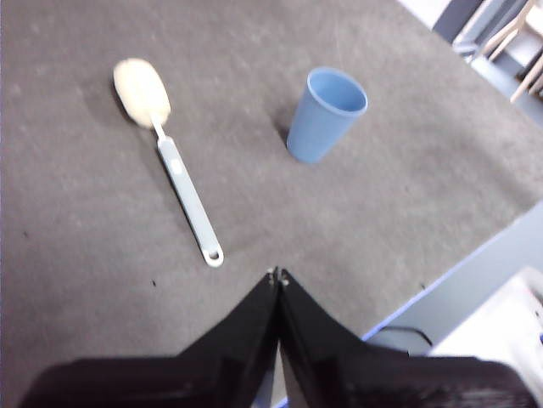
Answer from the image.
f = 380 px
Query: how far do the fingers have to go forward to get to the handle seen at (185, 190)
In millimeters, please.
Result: 283 mm
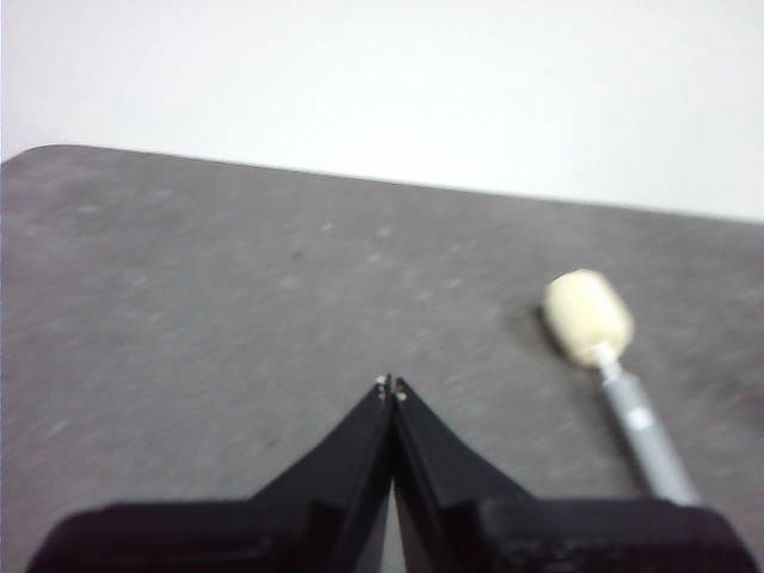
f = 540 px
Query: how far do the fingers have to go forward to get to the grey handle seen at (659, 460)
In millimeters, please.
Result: 152 mm
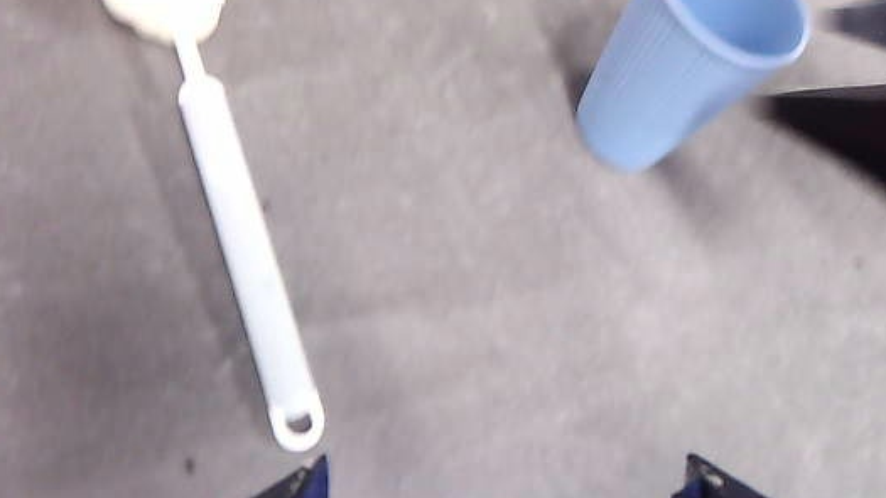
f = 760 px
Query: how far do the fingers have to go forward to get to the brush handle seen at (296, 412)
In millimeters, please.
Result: 159 mm
